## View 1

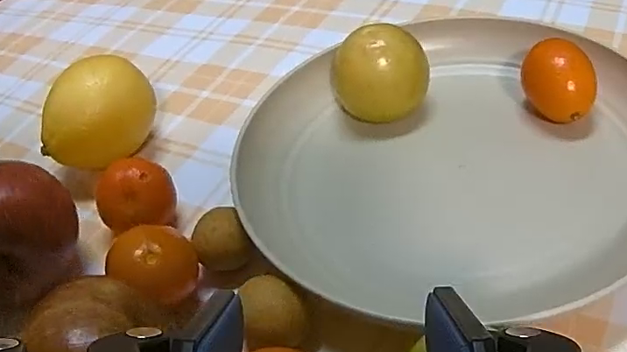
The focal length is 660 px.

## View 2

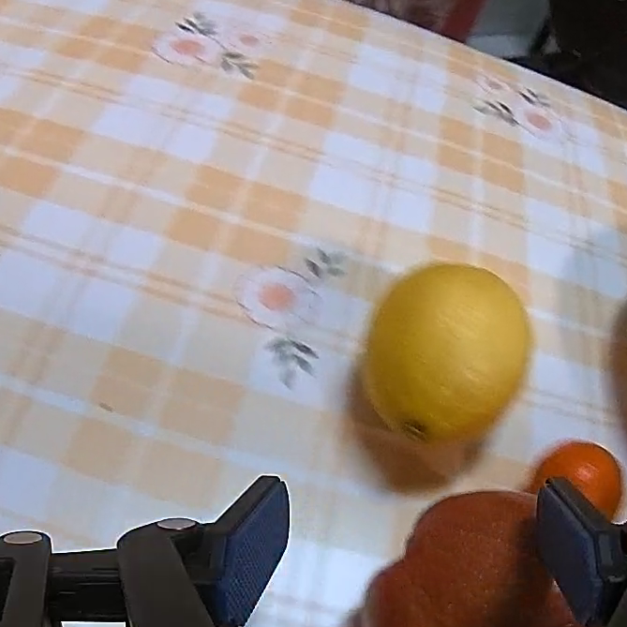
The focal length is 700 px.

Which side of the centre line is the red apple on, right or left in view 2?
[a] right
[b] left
[a] right
